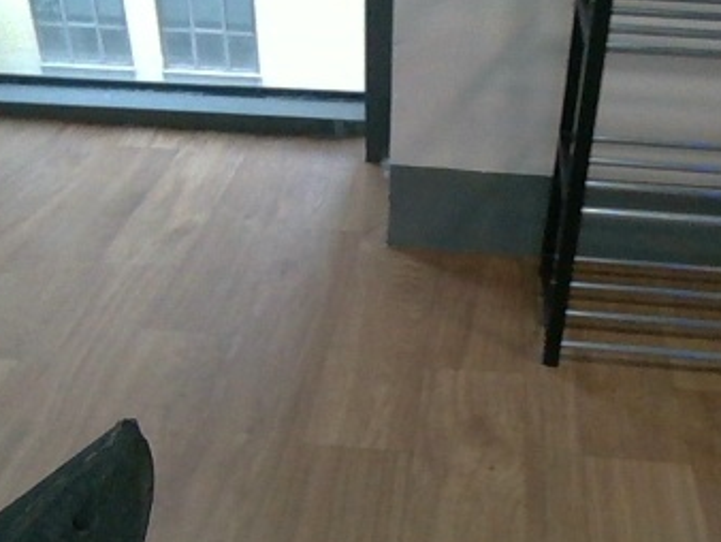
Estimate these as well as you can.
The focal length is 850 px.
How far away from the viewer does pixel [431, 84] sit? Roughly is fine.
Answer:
Approximately 102 cm.
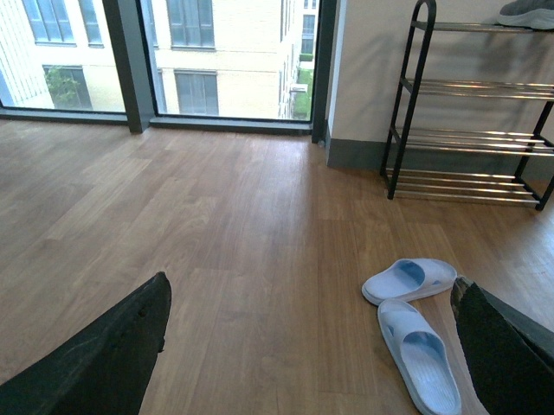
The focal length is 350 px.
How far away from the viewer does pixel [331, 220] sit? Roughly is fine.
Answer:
Approximately 102 cm.
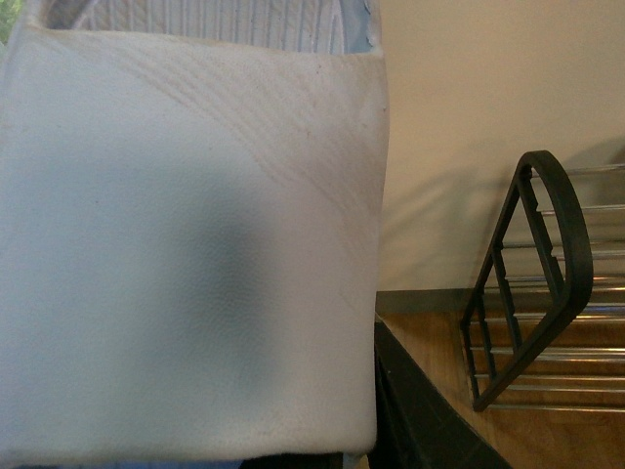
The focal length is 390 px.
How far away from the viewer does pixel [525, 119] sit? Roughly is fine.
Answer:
Approximately 43 cm.
